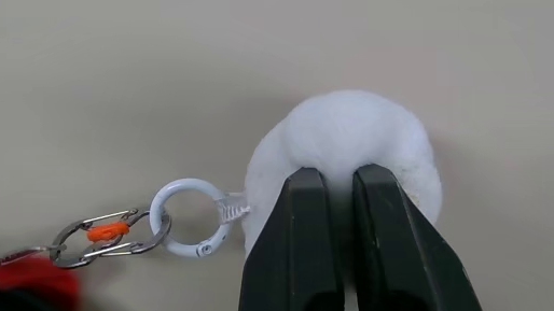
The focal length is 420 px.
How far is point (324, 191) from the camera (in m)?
0.08
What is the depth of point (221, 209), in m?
0.12
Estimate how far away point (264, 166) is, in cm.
10.5
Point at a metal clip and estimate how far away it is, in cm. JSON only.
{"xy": [106, 235], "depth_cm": 13.3}
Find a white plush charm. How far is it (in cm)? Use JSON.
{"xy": [344, 139], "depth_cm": 9.2}
